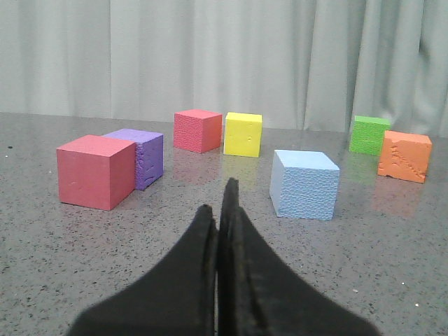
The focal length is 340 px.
**Depth reading at the spot at 381,11, in inches? Tell me briefly.**
That's 28.9 in.

**Check the photo: how much farther is the spot at 67,139 than the red cube at 94,170, in inches? Tell me briefly.**
Close to 9.9 in.

**Distance of the spot at 253,135 from the lens, in inches? Tell me briefly.**
Estimated at 22.2 in.

